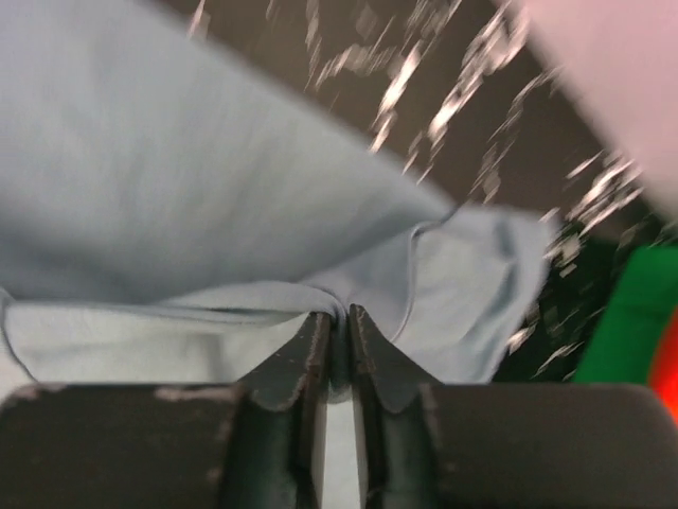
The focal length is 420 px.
Prompt: I'm aiming for the grey cloth at pixel x=186, y=211: left or right from here?
Response: Left.

Prompt: Along the direction of approach, how far does the grey cloth at pixel x=186, y=211 lie ahead of the tips? (Unit: cm)
Response: Approximately 4.0 centimetres.

